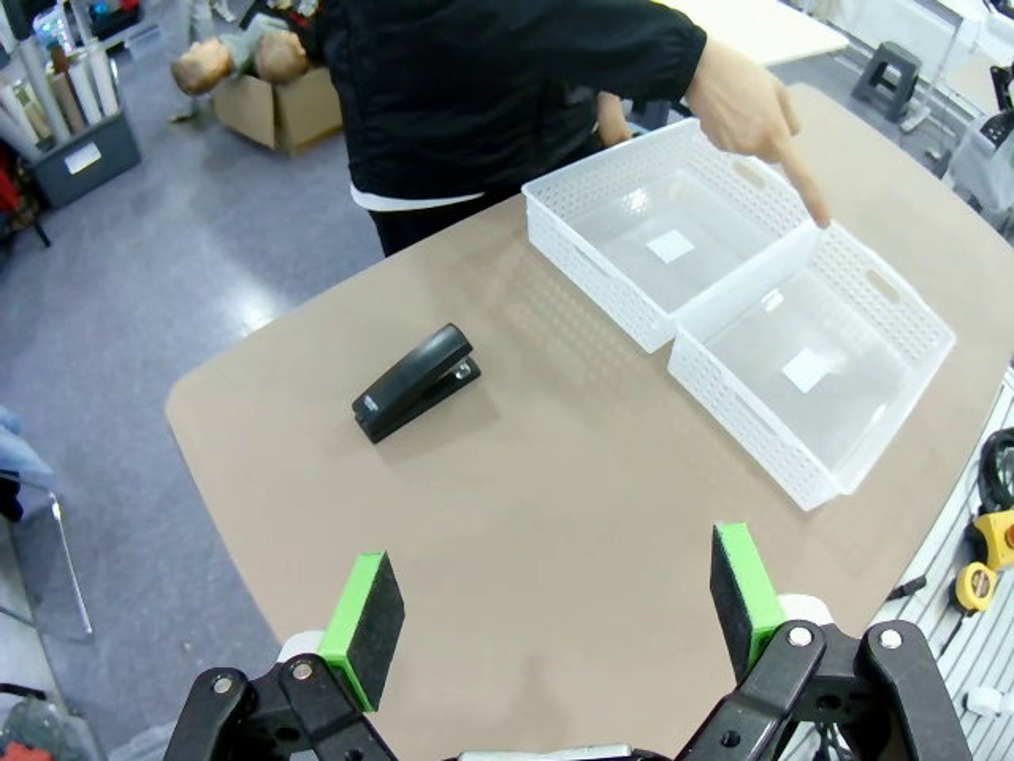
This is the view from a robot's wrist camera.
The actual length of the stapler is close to 12 centimetres.
